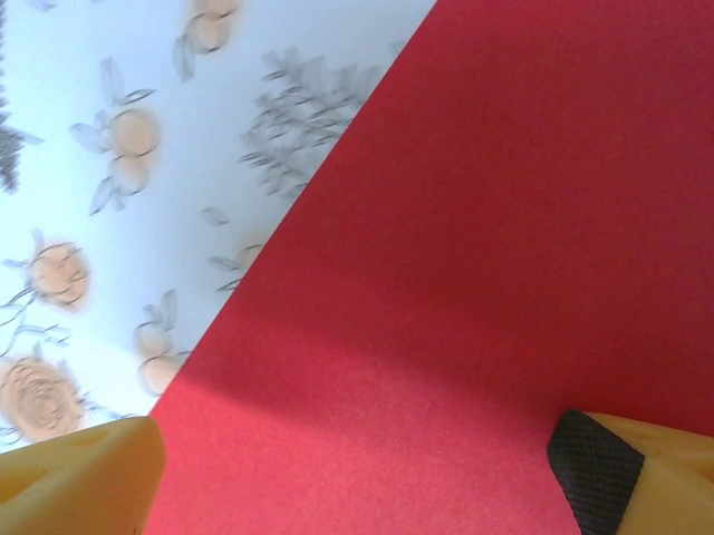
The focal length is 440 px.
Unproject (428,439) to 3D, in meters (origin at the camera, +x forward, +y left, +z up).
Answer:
(0.099, -0.016, -0.039)

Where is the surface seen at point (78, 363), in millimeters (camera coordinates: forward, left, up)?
(118, 77, -27)

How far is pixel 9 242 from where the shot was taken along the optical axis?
117 mm

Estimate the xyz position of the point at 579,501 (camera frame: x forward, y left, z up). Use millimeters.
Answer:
(89, -45, -48)

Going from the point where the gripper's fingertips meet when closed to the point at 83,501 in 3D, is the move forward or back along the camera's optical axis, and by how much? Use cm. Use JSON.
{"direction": "back", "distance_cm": 2.6}

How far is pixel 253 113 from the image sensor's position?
0.096m

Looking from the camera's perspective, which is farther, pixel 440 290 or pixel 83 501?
pixel 440 290

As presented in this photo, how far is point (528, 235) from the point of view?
8.7 centimetres

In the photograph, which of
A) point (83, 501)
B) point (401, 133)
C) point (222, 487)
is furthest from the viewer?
point (222, 487)

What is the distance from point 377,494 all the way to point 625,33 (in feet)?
0.359

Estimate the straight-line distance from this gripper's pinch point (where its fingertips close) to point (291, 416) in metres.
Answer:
0.022

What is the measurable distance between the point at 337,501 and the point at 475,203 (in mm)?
79

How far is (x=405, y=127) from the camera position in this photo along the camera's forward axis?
0.089 m

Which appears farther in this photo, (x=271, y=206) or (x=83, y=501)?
(x=271, y=206)

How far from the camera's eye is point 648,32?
0.077m

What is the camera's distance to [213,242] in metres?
0.103

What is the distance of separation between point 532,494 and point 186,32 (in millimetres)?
129

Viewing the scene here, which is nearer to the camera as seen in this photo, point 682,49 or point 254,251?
point 682,49

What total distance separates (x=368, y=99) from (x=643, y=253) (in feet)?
0.204

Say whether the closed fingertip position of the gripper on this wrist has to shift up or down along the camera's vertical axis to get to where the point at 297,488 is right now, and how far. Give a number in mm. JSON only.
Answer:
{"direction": "down", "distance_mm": 20}

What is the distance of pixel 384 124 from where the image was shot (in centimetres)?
9.0

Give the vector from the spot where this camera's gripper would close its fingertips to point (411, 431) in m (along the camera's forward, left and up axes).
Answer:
(0.006, -0.010, -0.002)

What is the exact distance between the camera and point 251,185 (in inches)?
3.88

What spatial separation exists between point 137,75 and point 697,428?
14.3cm

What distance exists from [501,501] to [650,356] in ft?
0.149

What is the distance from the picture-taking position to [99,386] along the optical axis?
118 millimetres

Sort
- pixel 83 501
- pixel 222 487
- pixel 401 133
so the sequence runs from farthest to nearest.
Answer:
1. pixel 222 487
2. pixel 401 133
3. pixel 83 501
